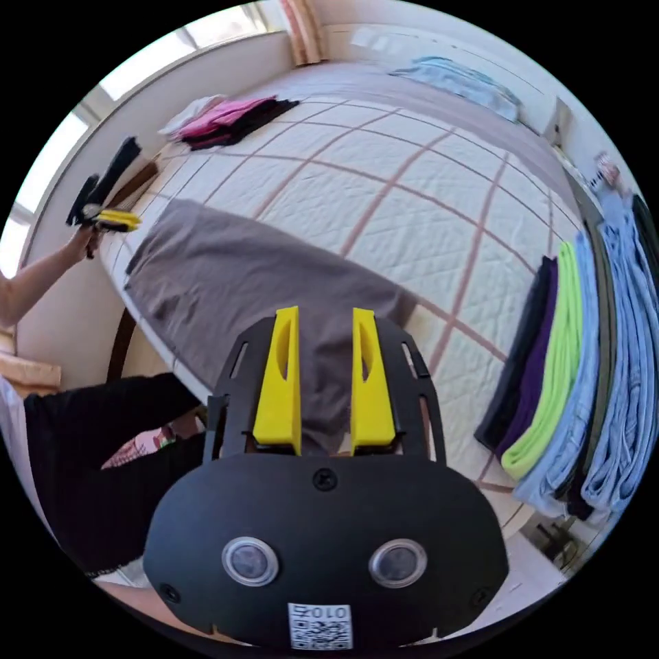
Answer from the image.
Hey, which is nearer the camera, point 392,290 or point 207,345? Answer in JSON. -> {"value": "point 392,290"}
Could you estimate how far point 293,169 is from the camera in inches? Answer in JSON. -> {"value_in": 10.5}
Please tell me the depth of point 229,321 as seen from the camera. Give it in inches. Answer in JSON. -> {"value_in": 9.2}
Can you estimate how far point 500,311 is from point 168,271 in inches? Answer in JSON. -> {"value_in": 20.9}
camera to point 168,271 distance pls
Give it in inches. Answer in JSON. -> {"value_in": 10.2}
